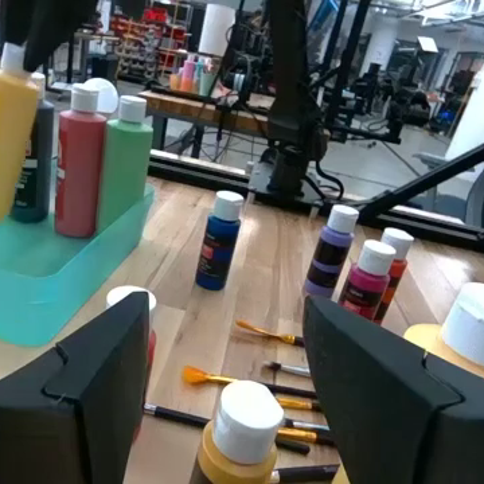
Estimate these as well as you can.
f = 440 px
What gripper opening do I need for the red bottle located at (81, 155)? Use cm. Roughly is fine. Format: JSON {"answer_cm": 4}
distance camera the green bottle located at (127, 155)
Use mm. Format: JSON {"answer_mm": 461}
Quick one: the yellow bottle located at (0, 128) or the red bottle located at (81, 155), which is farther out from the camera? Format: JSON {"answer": "red bottle"}
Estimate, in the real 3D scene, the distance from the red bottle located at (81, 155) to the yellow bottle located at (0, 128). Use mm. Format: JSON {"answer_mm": 102}
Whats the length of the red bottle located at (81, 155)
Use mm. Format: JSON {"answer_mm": 171}
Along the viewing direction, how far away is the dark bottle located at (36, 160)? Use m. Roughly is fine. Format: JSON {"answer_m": 0.49}
